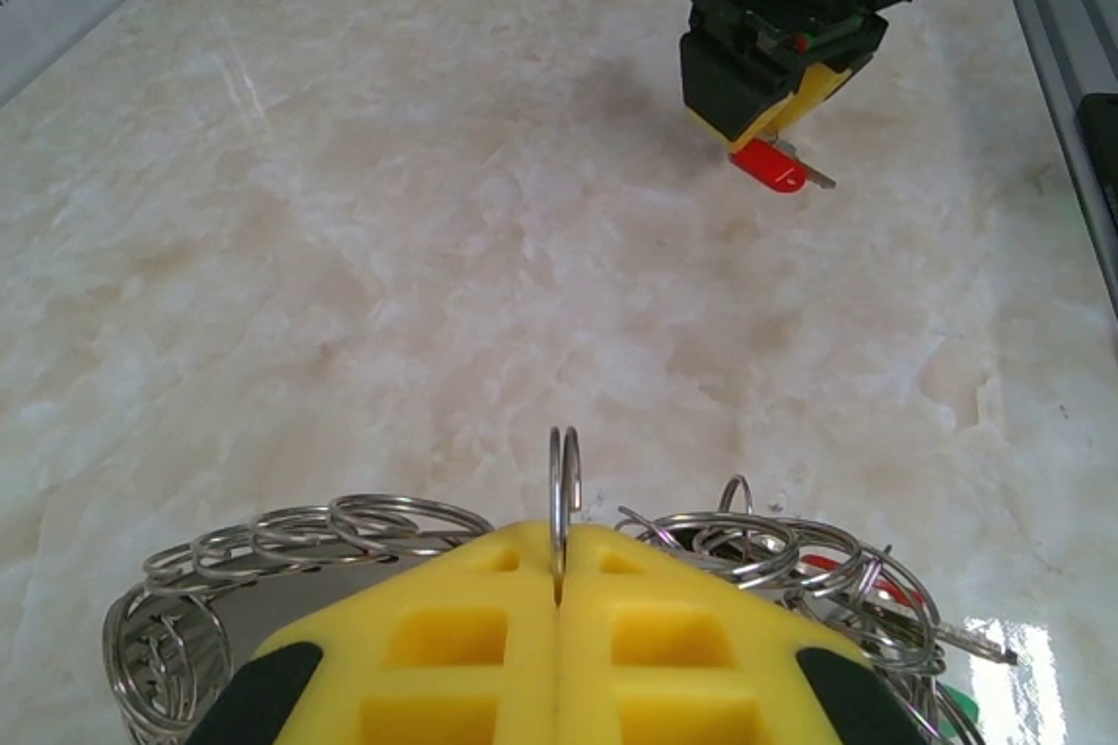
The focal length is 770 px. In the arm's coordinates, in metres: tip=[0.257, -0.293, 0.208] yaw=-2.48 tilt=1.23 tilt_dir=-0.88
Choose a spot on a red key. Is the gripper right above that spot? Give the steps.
Red key: pixel (770, 164)
Going straight down, the gripper lands: below the image
Error right in the image ≈ 0.102 m
Error up in the image ≈ 0.305 m
Image right, in the arm's axes = (cos(yaw), sin(yaw)) = (cos(-2.48), sin(-2.48)) = (-0.789, -0.614)
Image up, in the arm's axes = (-sin(yaw), cos(yaw)) = (0.614, -0.789)
Move = error right × image right + error up × image up = 0.102 × (-0.789, -0.614) + 0.305 × (0.614, -0.789) = (0.107, -0.303) m
Goal = tip + move = (0.257, -0.293) + (0.107, -0.303) = (0.364, -0.596) m
Distance to move = √(0.107² + (-0.303)²) = 0.321 m
Lined up (within 0.02 m)? 0.321 ≥ 0.02, so no
